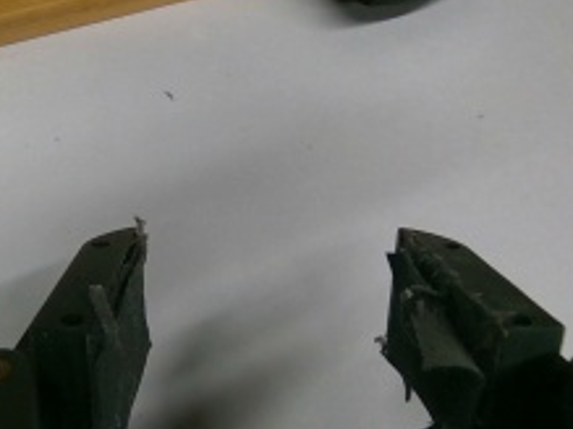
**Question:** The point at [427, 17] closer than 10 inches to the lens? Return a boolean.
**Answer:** true

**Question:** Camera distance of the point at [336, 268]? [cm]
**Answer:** 14.3

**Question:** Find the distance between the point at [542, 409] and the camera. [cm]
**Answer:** 7.6

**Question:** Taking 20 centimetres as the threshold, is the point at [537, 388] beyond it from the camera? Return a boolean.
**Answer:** false

